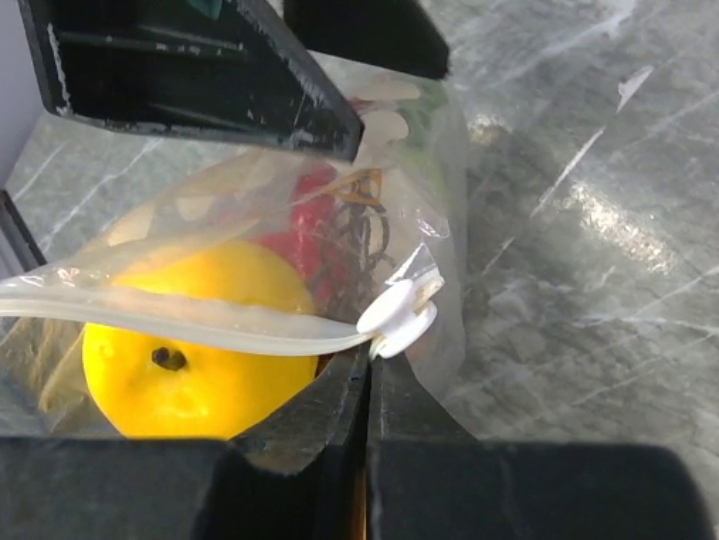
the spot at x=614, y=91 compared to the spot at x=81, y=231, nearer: The spot at x=614, y=91.
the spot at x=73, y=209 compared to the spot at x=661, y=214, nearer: The spot at x=661, y=214.
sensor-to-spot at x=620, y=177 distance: 28.6 centimeters.
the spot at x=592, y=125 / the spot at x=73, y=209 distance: 49.3 centimeters.
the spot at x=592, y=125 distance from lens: 29.8 centimeters.
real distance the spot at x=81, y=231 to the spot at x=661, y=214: 50.9 centimeters.
